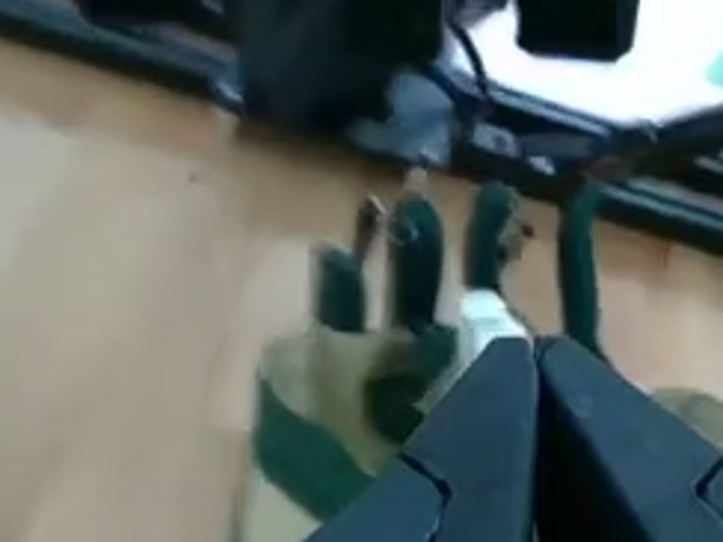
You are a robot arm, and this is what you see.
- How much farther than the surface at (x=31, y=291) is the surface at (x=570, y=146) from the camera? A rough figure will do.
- 113 mm behind.
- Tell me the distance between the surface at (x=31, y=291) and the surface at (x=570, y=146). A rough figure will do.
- Around 290 mm, point to point.
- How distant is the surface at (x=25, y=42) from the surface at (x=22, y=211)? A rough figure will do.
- Best guess: 117 mm.
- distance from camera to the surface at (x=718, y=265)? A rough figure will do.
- Looks like 552 mm.
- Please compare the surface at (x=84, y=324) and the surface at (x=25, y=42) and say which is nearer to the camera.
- The surface at (x=84, y=324), it seems.
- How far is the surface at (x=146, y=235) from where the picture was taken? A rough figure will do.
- 450 mm, roughly.
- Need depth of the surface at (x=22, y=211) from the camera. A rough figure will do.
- 438 mm or so.
